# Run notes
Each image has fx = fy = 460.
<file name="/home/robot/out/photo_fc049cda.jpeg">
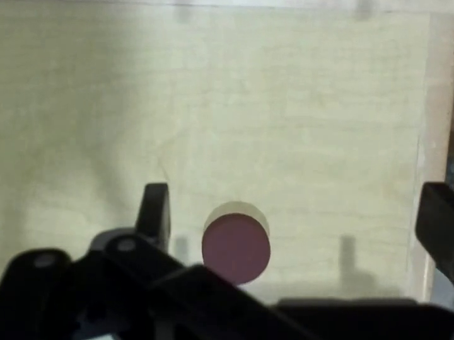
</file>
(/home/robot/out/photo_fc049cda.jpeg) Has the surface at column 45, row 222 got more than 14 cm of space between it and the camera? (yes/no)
yes
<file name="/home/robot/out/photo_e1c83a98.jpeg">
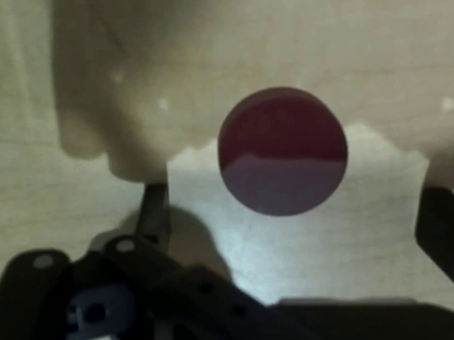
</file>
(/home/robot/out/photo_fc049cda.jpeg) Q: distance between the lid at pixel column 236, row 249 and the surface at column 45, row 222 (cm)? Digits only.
11.3
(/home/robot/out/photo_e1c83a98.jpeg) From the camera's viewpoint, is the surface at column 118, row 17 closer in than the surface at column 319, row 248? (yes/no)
yes
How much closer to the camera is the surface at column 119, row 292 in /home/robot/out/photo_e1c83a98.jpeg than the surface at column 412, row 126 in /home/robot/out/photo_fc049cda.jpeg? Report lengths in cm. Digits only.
15.9
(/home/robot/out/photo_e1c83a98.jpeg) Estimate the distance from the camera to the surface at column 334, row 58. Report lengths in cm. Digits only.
14.2
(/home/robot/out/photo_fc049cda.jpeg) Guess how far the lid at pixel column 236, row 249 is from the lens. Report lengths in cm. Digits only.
26.3
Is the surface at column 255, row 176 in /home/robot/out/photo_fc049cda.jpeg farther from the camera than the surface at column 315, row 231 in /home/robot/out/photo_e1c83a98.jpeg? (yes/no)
yes
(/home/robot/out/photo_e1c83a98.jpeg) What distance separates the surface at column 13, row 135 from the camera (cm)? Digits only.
14.8
